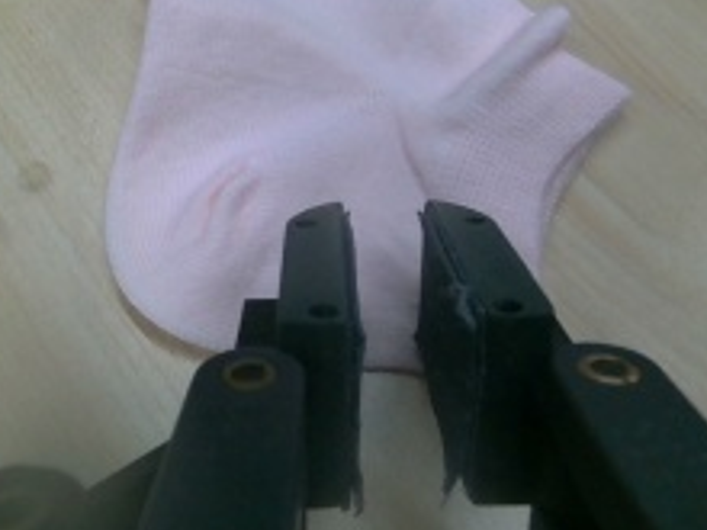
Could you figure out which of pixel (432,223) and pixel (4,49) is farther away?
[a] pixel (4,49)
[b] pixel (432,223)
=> [a]
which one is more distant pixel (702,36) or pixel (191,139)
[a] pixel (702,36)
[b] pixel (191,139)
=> [a]
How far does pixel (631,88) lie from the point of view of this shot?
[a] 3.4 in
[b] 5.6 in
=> [b]
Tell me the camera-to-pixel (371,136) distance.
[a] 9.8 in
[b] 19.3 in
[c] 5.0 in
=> [c]
